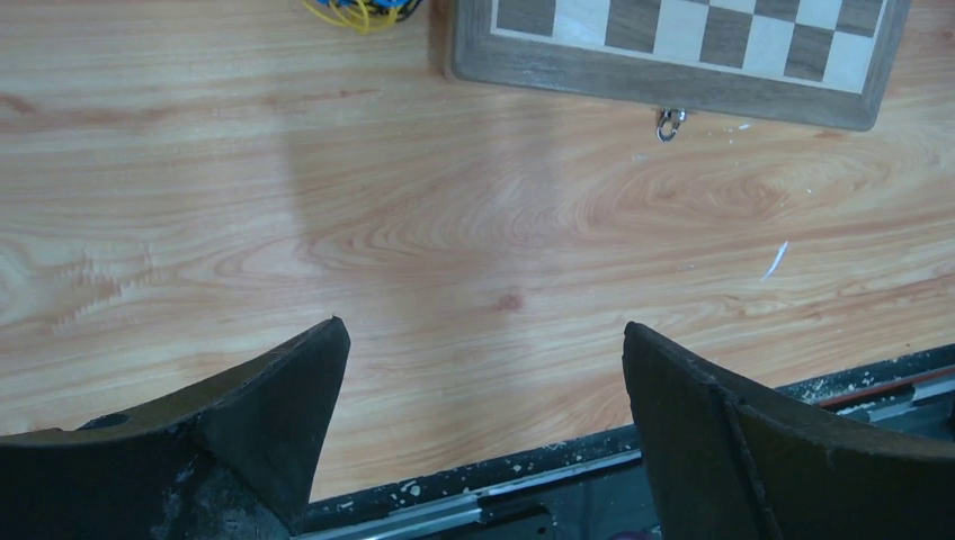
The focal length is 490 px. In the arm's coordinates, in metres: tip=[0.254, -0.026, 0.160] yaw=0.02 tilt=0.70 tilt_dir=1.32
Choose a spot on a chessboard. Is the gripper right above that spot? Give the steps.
Chessboard: pixel (687, 51)
Where the gripper would land: (426, 247)
Offset right in the image ≈ 0.147 m
Offset up in the image ≈ 0.115 m
Image right, in the arm's axes = (cos(yaw), sin(yaw)) = (cos(0.02), sin(0.02)) = (1.000, 0.020)
Image up, in the arm's axes = (-sin(yaw), cos(yaw)) = (-0.020, 1.000)
Move = offset right × image right + offset up × image up = 0.147 × (1.000, 0.020) + 0.115 × (-0.020, 1.000) = (0.145, 0.118) m
Target = tip + move = (0.254, -0.026) + (0.145, 0.118) = (0.399, 0.092) m
Length of the move = √(0.145² + 0.118²) = 0.187 m
Lined up (within 0.02 m)? 0.187 ≥ 0.02, so no
